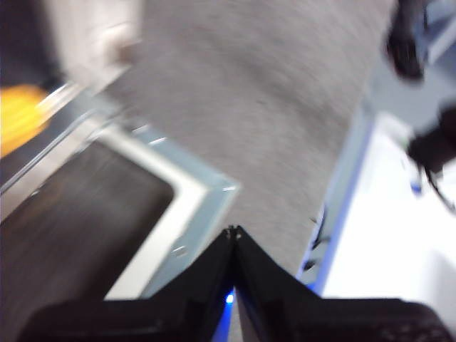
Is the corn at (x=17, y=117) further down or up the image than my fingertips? up
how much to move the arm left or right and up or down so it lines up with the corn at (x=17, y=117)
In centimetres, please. left 13.1 centimeters / up 3.3 centimeters
